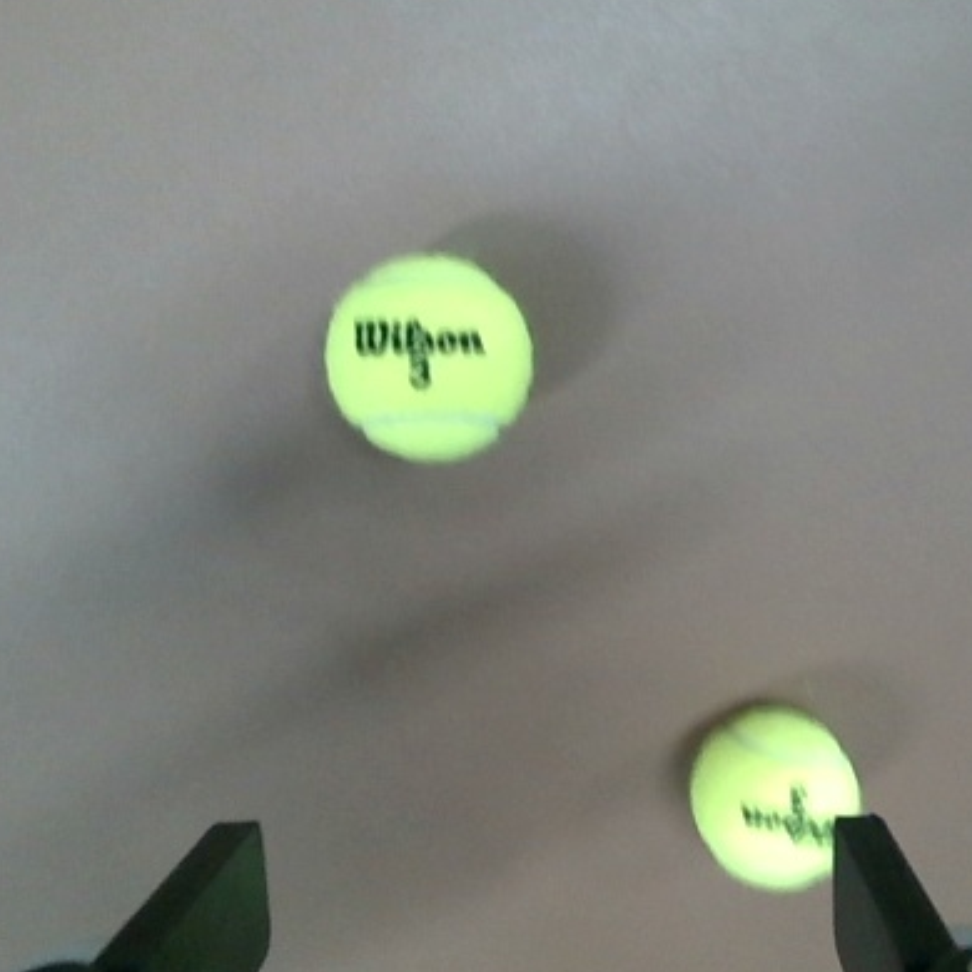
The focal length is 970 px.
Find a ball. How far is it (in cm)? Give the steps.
Pixel: (427, 342)
Endpoints: (353, 284), (501, 432)
Size in pixels = sqrt((501 - 353)**2 + (432 - 284)**2) = 209 px
Real size ~ 6.8 cm
Depth = focal length * real size / size in pixels = 970 * 6.8 / 209 = 31.6 cm
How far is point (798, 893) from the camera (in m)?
0.459
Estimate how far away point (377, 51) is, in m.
0.330
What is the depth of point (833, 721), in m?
0.430
